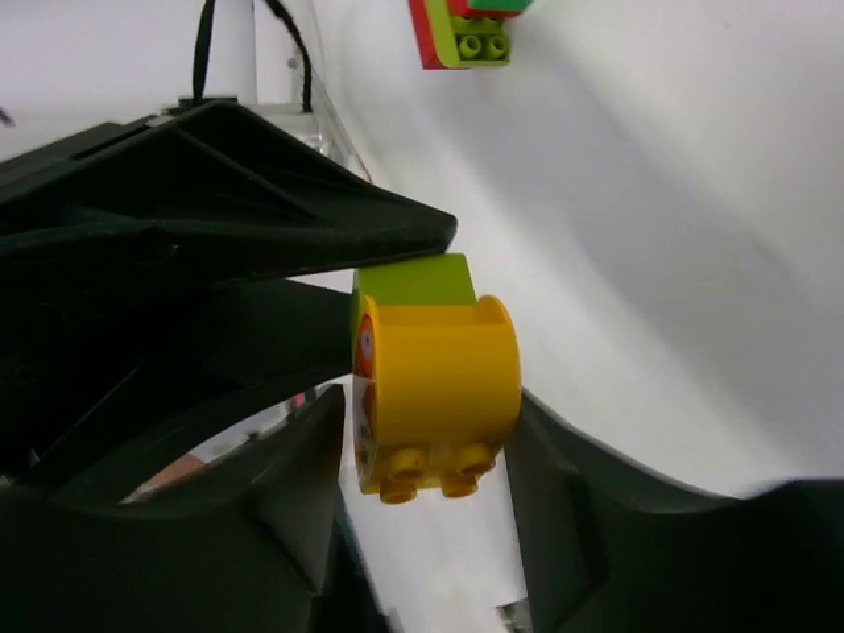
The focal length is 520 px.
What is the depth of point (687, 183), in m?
0.194
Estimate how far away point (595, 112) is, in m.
0.227
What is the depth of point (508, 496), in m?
0.366
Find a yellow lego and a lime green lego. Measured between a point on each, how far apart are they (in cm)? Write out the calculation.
Yellow lego: at (438, 376), depth ≈ 11.0 cm
Lime green lego: at (467, 42), depth ≈ 26.3 cm
Gap in the image plane ≈ 15.5 cm
Depth gap = 26.3 - 11.0 = 15.3 cm
Distance = sqrt(gap in the image plane^2 + depth gap^2) = sqrt(15.5^2 + 15.3^2) = 21.8 cm
